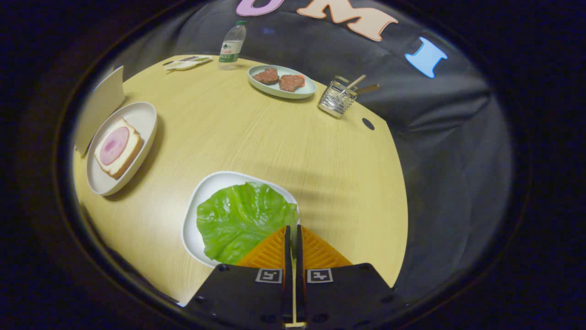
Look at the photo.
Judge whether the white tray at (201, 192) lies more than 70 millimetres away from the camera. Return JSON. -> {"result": true}
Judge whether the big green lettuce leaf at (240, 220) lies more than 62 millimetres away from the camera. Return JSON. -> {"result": true}
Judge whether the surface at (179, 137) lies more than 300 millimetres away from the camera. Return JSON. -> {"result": false}
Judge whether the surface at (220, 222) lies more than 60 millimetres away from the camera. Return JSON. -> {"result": true}
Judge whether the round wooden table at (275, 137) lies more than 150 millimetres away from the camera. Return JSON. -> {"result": true}
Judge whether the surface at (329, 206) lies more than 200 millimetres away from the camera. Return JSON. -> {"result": true}
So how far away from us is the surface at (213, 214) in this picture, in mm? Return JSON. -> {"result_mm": 148}
